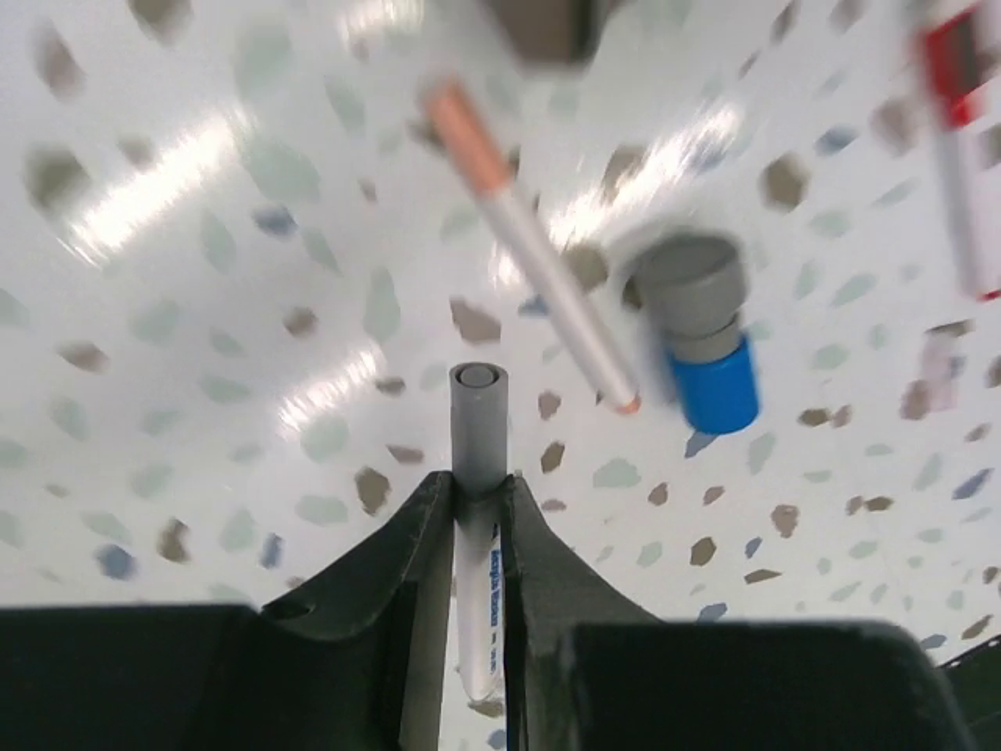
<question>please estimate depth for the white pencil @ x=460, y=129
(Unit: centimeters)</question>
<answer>roughly 17.1 centimeters</answer>
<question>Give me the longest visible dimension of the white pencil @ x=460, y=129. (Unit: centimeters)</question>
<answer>roughly 12.9 centimeters</answer>
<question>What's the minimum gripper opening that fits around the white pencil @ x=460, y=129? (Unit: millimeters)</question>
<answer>roughly 12 millimeters</answer>
